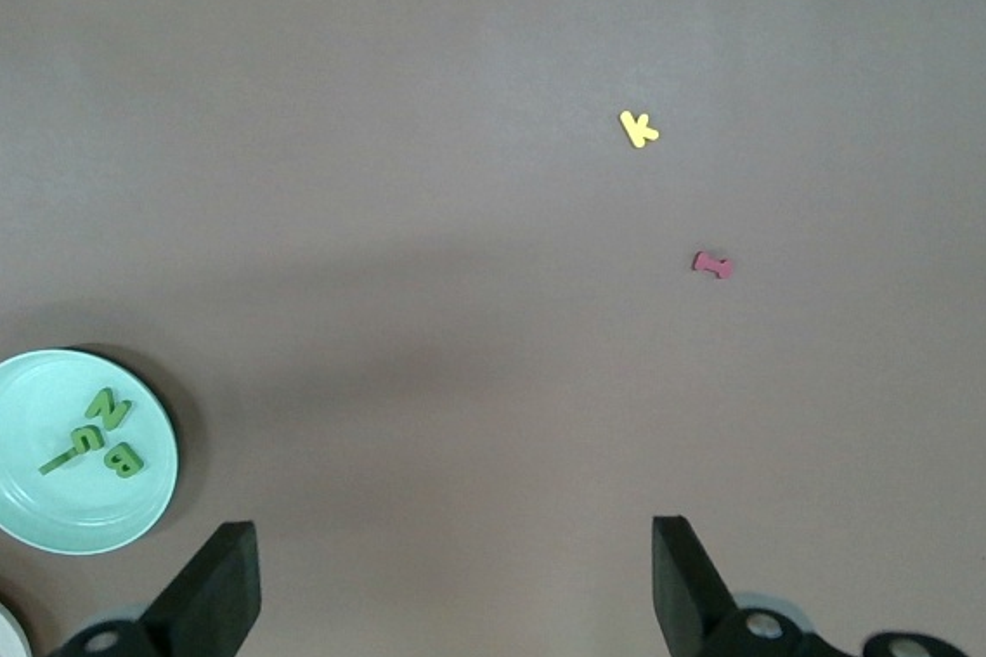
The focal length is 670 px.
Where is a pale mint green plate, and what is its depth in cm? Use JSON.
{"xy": [21, 413], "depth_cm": 61.8}
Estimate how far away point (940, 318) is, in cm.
61.0
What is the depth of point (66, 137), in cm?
58.0
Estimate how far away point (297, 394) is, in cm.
62.3
